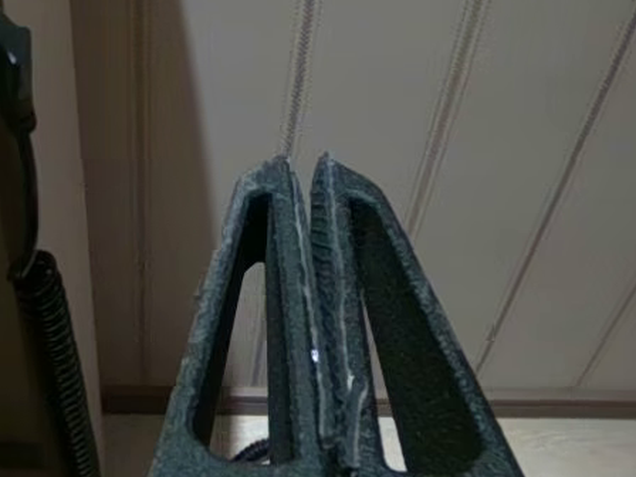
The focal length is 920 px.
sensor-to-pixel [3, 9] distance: 39.2 centimeters.
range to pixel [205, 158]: 79.6 centimeters.
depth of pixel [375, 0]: 67.8 centimeters.
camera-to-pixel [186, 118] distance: 75.9 centimeters.
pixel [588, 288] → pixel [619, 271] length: 3.8 centimeters.
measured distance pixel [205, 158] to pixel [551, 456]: 55.6 centimeters.
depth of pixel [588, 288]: 95.3 centimeters.
